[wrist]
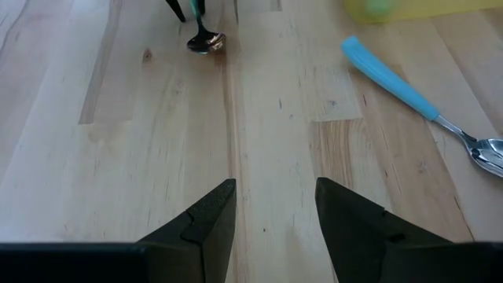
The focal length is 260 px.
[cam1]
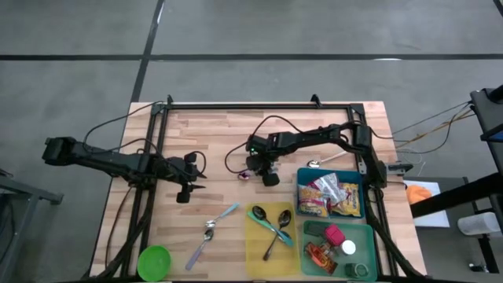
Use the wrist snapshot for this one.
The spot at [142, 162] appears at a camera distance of 18.0 cm.
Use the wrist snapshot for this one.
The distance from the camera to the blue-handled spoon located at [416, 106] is 18.3 cm.
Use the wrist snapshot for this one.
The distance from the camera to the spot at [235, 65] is 21.7 cm.
